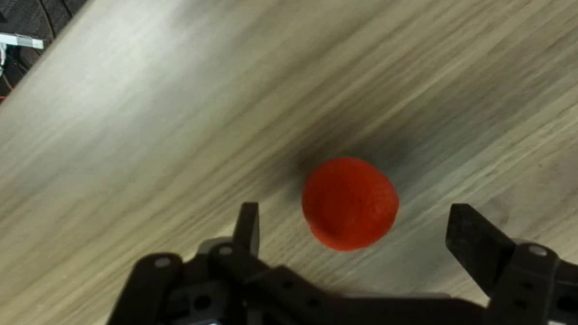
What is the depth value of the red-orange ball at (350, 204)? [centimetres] approx. 15.2 cm
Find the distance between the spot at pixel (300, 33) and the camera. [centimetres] approx. 16.1 cm
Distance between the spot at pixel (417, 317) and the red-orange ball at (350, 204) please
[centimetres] approx. 6.8 cm
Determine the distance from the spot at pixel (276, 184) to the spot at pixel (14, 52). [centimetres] approx. 141.1 cm
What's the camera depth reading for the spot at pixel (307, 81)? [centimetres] approx. 17.0 cm
